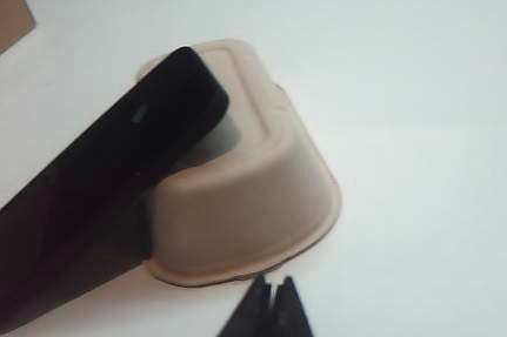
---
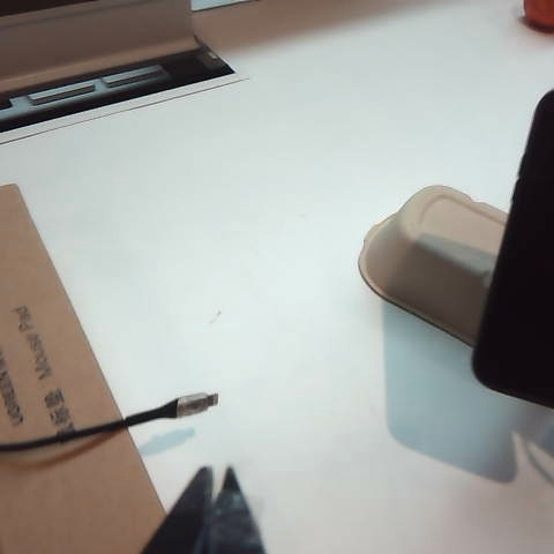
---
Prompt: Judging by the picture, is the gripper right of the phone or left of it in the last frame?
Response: Left

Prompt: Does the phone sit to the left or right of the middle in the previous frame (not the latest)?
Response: Left

